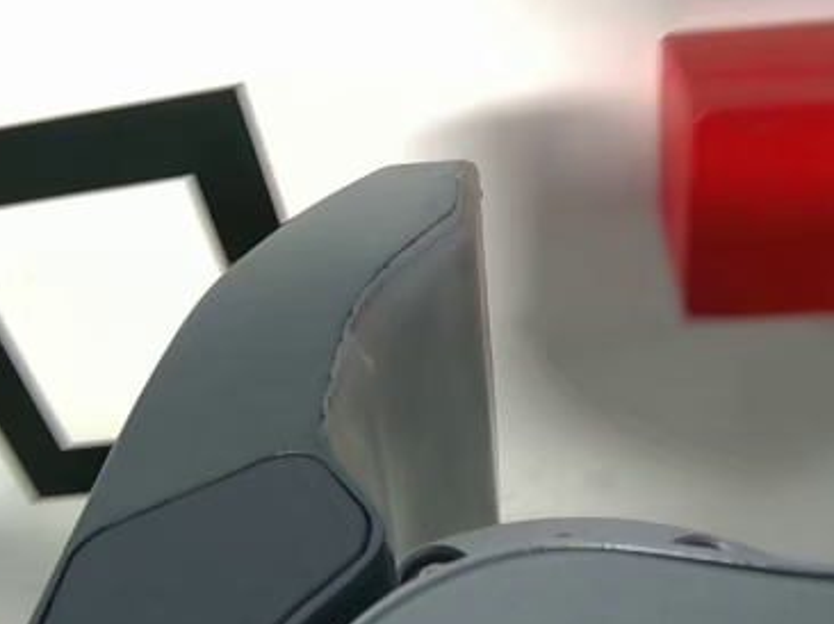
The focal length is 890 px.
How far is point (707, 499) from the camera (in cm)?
23.0
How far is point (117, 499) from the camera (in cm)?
7.4
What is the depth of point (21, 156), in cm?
19.3
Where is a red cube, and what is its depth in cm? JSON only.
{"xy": [805, 135], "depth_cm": 13.8}
